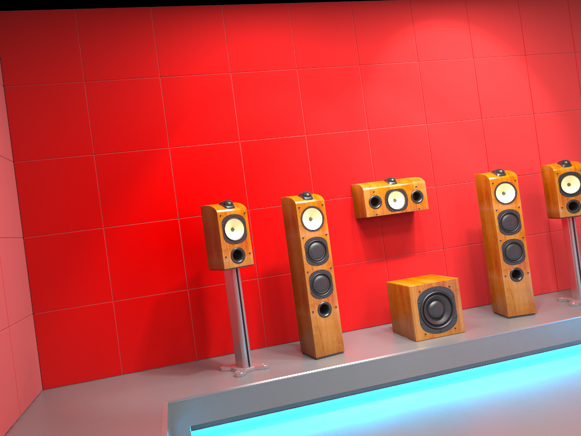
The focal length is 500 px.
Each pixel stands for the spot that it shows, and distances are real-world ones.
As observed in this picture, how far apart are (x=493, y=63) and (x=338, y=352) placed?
271 cm

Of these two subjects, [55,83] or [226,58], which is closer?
[55,83]

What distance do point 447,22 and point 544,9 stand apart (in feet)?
3.10

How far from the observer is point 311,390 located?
2.88 m

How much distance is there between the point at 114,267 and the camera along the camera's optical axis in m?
3.41

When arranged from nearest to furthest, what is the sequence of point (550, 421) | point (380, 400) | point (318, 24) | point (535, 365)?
point (550, 421), point (380, 400), point (535, 365), point (318, 24)

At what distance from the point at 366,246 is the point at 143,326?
1716 millimetres

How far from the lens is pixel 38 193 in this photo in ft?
10.9

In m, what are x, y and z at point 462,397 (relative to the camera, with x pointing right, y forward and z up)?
(0.98, 2.87, -1.02)

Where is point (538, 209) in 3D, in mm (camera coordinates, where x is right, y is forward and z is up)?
(2068, 4202, 69)

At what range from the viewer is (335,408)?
9.72 feet

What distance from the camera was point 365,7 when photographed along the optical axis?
3912 millimetres

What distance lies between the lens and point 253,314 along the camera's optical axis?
3.62 meters

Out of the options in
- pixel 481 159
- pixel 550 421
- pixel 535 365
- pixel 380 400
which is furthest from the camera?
pixel 481 159

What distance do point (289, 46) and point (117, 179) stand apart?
158 cm

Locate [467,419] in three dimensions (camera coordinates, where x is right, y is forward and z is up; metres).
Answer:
(0.91, 2.58, -1.03)

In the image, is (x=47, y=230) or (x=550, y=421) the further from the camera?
(x=47, y=230)

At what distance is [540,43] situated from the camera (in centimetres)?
427

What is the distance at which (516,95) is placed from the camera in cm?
420

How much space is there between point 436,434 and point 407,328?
3.08 feet

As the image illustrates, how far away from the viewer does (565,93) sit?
4310 millimetres

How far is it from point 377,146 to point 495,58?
1.31 m

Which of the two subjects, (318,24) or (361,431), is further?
(318,24)
